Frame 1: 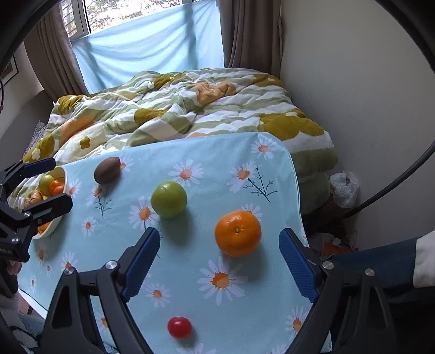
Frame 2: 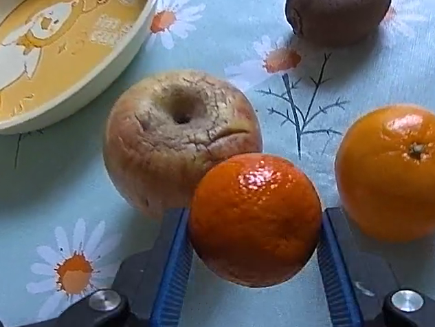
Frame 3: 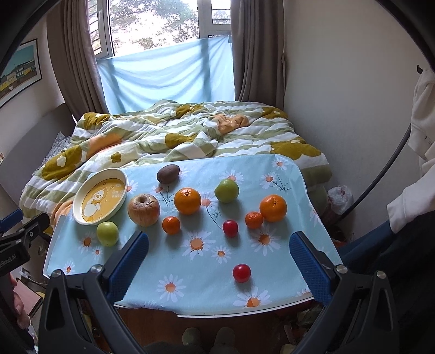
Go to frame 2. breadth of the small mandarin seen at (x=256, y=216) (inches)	1.4
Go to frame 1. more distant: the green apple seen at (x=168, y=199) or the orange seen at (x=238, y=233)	green apple
